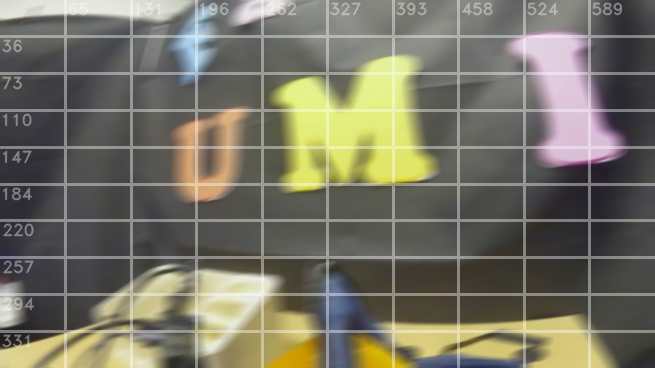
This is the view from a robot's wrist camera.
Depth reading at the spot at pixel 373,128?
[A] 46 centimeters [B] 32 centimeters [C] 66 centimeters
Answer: C
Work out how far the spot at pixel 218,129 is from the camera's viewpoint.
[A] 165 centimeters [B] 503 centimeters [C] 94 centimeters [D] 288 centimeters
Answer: C
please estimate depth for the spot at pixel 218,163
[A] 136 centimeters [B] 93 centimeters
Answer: B
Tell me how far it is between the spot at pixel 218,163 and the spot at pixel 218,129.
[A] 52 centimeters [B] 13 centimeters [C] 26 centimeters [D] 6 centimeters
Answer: B
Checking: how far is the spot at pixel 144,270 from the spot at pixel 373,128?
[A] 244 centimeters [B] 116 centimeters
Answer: B
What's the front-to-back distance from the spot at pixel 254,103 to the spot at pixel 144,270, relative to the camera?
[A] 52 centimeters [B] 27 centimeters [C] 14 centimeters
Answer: B
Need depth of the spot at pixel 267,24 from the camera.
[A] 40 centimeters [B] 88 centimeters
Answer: B
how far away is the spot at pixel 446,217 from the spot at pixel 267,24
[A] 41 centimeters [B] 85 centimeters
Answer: B
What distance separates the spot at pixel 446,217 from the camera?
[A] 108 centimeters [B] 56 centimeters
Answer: B
